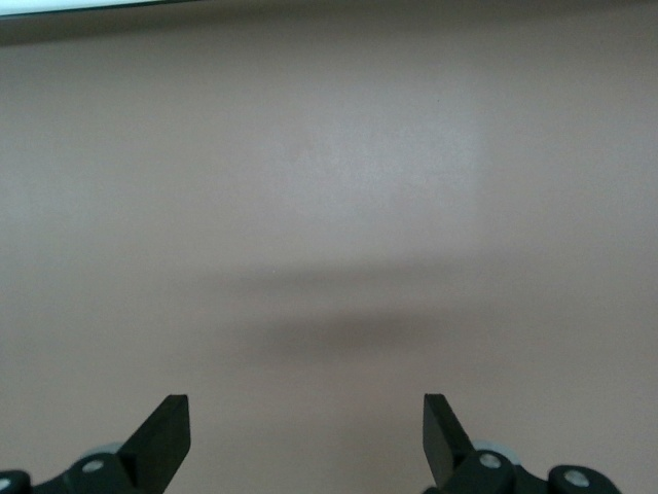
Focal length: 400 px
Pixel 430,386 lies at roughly 0.544m from the camera.
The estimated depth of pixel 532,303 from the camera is 0.523m.
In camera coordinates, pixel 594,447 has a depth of 0.538m.
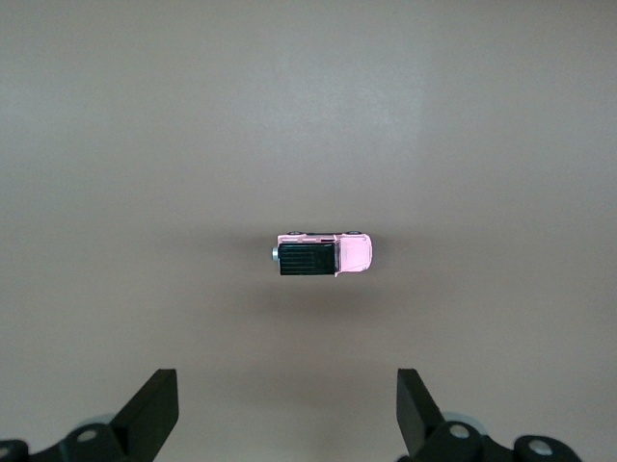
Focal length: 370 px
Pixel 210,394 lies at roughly 0.570m from the camera.
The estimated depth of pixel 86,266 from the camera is 0.541m.
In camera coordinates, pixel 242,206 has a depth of 0.515m.
